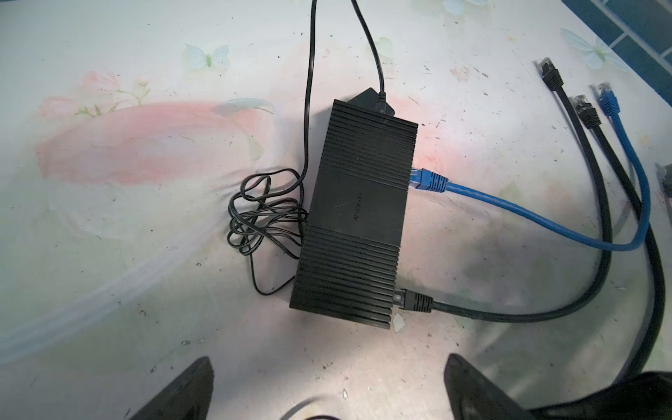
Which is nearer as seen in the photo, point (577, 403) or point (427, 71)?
point (577, 403)

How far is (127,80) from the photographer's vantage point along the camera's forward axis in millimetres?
213

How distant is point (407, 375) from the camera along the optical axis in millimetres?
168

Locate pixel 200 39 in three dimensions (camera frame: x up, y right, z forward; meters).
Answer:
(0.184, -0.131, 0.243)

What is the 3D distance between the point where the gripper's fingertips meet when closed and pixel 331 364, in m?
0.078

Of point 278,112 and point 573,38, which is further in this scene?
point 573,38

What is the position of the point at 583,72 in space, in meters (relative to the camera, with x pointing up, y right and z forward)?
(0.210, 0.367, 0.337)

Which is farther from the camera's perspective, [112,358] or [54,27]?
[54,27]

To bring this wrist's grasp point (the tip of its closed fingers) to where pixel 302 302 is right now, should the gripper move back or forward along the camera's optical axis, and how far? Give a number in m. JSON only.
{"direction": "forward", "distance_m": 0.052}

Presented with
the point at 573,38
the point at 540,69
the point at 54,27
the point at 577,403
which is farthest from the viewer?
the point at 573,38

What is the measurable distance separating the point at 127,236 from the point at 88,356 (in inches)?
2.86

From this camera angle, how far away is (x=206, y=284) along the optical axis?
0.548 feet

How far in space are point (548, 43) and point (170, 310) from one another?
1.845ft

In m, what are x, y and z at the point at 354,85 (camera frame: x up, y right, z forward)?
(0.146, 0.030, 0.256)

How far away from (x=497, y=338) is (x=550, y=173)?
19.2cm

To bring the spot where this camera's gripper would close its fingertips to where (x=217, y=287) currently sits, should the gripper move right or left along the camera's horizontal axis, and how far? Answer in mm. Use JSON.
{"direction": "left", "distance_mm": 77}

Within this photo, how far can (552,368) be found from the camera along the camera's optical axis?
0.615 feet

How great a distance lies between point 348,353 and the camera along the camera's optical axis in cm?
16.7

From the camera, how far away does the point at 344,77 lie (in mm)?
258

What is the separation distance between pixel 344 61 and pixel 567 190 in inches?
10.93

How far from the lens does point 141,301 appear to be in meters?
0.158

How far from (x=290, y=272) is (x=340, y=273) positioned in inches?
1.77

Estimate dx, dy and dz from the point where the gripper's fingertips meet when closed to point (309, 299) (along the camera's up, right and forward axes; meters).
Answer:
(0.010, -0.010, 0.053)

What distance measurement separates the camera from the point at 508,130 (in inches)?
10.68

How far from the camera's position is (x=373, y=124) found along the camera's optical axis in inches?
6.86

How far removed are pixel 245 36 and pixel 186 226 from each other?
0.209 m

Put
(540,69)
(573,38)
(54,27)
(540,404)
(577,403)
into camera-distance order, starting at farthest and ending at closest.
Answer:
(573,38), (540,69), (54,27), (540,404), (577,403)
